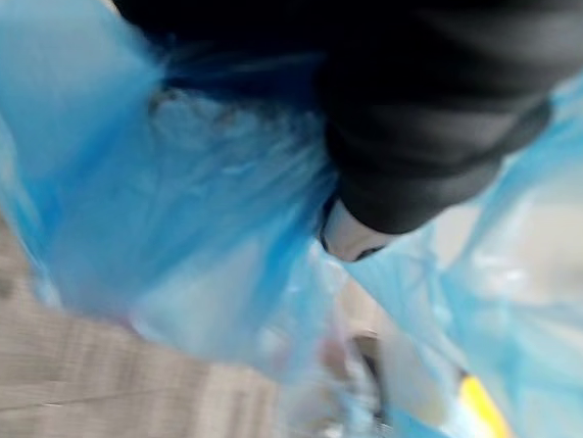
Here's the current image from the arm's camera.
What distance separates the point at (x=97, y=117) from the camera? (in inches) 4.7 in.
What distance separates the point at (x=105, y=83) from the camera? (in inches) 4.7 in.
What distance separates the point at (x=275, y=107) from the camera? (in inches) 4.0 in.
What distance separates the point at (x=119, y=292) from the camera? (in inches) 4.9 in.
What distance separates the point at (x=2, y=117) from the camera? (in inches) 4.9 in.
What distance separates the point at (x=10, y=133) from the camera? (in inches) 4.9 in.
